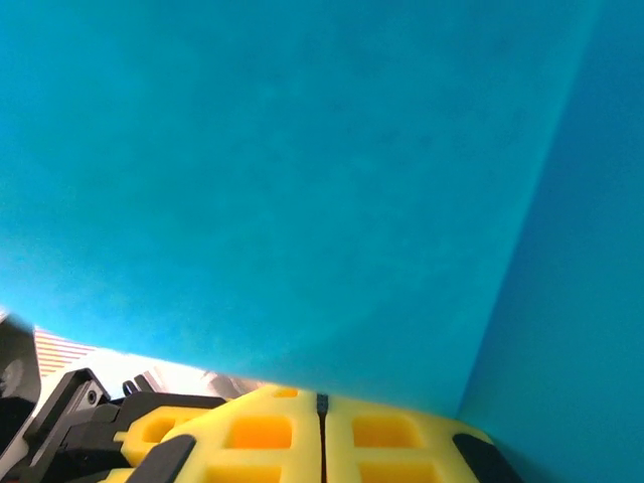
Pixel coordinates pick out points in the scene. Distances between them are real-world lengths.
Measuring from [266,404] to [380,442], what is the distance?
0.02 m

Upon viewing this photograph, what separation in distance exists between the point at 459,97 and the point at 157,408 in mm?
152

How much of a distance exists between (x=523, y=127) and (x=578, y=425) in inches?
1.53

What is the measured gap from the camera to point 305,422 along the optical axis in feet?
0.22

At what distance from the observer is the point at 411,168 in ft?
0.16

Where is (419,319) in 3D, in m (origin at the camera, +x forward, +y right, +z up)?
(0.059, 0.015, -0.012)

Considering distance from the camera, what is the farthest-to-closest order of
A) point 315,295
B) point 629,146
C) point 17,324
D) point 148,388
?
point 148,388 > point 17,324 > point 315,295 > point 629,146

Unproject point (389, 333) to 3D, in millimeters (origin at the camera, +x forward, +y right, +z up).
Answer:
(62, 11, -14)

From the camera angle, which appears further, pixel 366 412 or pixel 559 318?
pixel 366 412

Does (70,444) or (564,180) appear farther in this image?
(70,444)

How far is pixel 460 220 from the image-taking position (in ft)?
0.17

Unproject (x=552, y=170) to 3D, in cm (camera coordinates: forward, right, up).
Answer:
(4.5, 2.7, 0.8)

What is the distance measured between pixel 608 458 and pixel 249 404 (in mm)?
55

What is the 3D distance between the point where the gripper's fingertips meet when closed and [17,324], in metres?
0.10

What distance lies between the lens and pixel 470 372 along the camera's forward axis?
0.209ft

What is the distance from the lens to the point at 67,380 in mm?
168

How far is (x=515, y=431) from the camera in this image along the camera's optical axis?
59 millimetres

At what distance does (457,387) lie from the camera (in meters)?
0.07

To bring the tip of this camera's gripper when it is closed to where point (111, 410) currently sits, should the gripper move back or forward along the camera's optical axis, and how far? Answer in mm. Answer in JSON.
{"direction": "forward", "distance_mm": 54}

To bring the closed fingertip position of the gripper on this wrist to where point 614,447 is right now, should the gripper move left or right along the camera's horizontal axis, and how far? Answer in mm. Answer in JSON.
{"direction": "right", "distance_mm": 35}

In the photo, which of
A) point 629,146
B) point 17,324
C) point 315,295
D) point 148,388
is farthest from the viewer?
point 148,388

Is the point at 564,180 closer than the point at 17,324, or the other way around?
the point at 564,180

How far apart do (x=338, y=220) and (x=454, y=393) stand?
3.7 cm

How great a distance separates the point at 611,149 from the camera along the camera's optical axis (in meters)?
0.04

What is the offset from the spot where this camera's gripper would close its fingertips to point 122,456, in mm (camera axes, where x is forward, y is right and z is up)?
(40, -68, -37)

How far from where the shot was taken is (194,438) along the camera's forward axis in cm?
6.3
